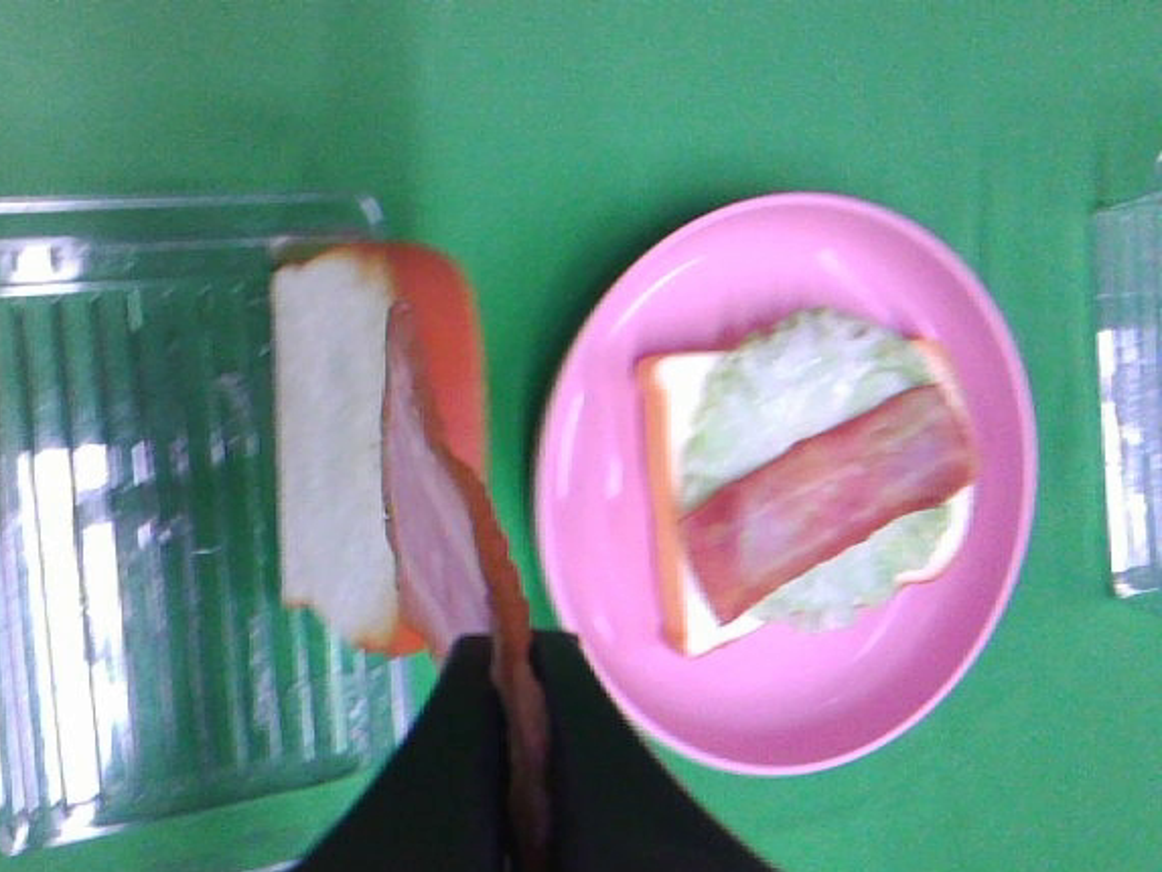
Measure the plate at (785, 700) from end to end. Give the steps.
True size ≈ 21.2 cm
Endpoints: (785, 193), (785, 773)
Apparent size = 773 − 193 = 580 px
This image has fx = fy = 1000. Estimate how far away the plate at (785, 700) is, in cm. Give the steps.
Distance = focal length × true size / apparent size = 1000 × 21.2 / 580 = 36.6 cm
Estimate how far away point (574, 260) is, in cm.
37.0
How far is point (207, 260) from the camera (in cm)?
32.9
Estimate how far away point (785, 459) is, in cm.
36.1
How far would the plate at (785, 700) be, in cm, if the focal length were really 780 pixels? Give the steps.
Distance = focal length × true size / apparent size = 780 × 21.2 / 580 = 28.5 cm
